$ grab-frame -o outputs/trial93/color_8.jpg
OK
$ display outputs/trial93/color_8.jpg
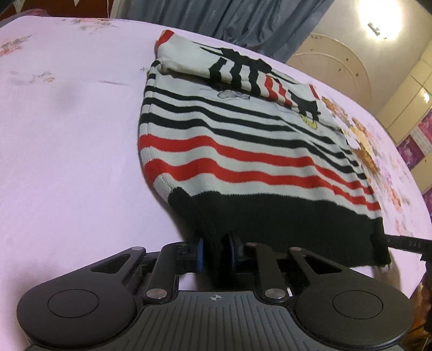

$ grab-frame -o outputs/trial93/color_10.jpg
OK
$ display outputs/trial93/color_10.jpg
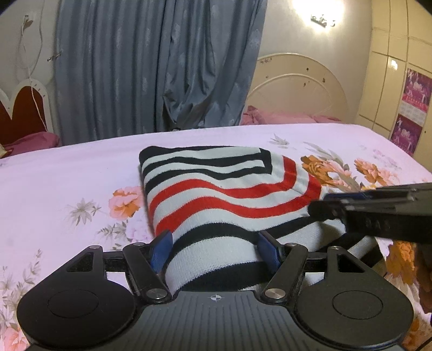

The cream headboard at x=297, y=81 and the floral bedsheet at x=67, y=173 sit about one hundred eighty-two centimetres from each other.
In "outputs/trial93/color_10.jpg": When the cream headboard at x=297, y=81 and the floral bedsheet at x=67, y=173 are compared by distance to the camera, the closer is the floral bedsheet.
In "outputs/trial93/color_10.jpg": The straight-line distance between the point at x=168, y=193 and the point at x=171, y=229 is five centimetres.
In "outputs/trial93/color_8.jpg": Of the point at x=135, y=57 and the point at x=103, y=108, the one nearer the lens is the point at x=103, y=108.
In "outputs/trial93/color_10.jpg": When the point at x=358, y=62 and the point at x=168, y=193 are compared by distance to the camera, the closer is the point at x=168, y=193.
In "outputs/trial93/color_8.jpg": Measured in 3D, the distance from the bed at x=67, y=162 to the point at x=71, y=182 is two centimetres.
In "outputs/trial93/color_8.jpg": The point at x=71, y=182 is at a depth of thirteen centimetres.
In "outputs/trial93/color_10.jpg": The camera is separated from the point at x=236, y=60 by one hundred twenty-two centimetres.
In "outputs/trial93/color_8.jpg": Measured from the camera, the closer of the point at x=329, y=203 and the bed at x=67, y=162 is the bed at x=67, y=162.
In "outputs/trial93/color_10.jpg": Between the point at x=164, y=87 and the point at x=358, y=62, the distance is two hundred ten centimetres.
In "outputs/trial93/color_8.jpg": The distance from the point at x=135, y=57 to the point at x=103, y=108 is seventeen centimetres.
